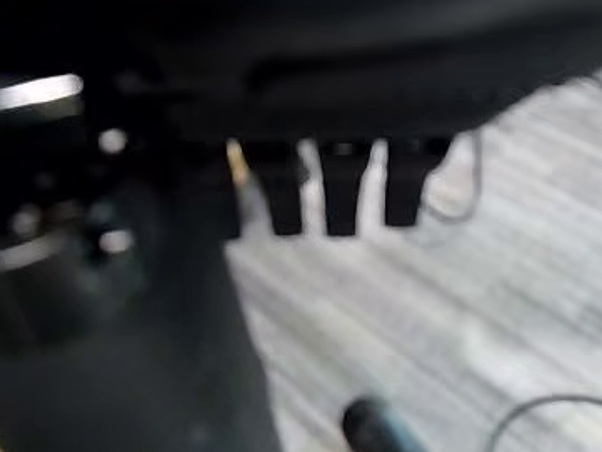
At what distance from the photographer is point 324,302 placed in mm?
617

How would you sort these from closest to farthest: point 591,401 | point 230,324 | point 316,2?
point 316,2 → point 230,324 → point 591,401

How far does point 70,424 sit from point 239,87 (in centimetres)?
4.4

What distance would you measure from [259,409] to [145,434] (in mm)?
18

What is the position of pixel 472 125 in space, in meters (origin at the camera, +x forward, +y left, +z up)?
(0.064, -0.022, 0.013)

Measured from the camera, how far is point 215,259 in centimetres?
6.9

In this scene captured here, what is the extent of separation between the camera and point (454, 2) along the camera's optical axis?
0.046m

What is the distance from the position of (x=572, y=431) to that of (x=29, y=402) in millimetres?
555

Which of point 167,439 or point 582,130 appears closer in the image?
point 167,439

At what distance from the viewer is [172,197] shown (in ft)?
0.209

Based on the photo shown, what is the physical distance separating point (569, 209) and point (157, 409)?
584 millimetres

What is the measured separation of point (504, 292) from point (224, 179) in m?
0.537

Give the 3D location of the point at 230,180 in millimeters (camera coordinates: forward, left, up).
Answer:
(75, 10, 7)

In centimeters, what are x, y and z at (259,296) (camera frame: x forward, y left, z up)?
(65.1, 5.4, -9.0)

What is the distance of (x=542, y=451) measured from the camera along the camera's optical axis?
48.9 centimetres

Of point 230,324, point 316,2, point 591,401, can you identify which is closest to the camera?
point 316,2

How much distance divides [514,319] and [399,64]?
546 mm

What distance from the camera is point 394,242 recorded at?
0.609 meters

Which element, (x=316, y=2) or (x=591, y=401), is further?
(x=591, y=401)

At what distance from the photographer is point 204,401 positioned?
2.62 inches

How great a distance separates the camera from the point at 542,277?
0.538m

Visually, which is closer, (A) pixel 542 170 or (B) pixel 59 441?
(B) pixel 59 441

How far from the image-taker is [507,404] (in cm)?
51.3
